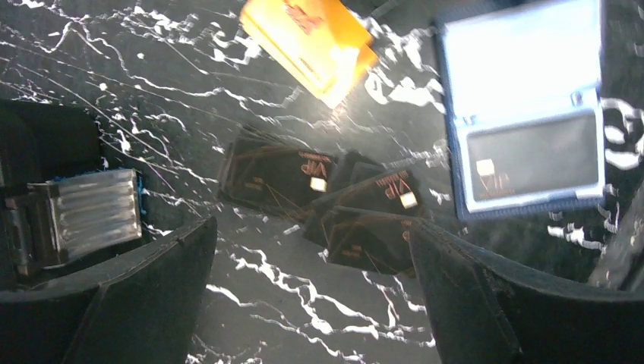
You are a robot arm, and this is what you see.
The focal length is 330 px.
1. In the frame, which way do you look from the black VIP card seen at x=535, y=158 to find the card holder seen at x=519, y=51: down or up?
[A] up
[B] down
A
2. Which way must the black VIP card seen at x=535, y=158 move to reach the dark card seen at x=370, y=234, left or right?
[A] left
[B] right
A
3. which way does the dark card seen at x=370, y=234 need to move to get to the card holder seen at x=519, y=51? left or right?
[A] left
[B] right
B
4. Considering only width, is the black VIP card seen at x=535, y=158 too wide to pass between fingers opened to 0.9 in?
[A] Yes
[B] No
A
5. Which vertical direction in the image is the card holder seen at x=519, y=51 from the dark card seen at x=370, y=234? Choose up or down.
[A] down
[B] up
B
